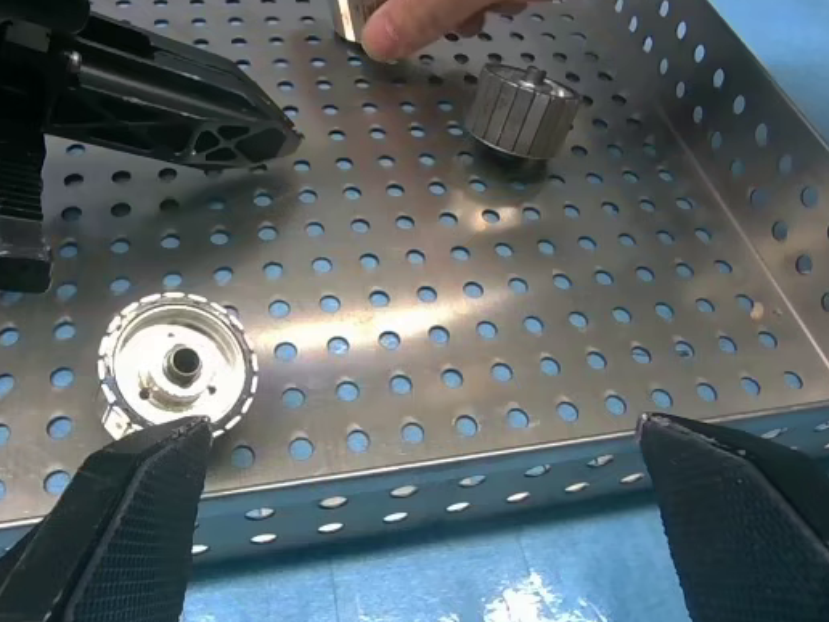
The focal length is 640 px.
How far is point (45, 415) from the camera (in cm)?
16.5
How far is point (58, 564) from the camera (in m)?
0.062
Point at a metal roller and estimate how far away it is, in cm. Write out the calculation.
Position in the image: (522, 113)
Endpoints: (476, 96), (569, 127)
Size in the image = √((569 - 476)² + (127 - 96)²) = 98 px
Actual size ≈ 3.3 cm
Depth = focal length · actual size / size in the image = 640 · 3.3 / 98 = 21.6 cm
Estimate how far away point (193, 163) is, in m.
0.199
